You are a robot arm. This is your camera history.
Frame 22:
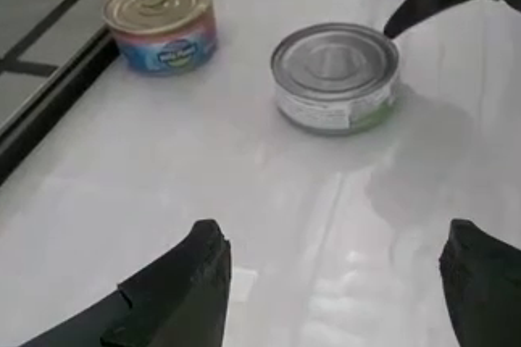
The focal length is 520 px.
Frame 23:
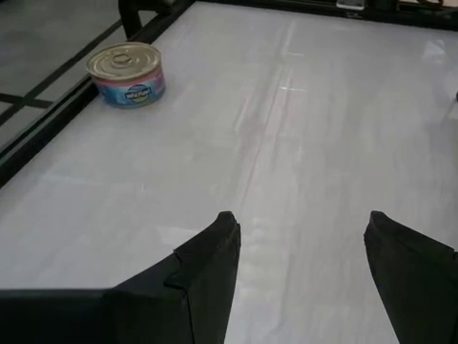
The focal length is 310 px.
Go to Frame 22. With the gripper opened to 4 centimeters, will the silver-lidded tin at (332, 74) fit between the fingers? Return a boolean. False
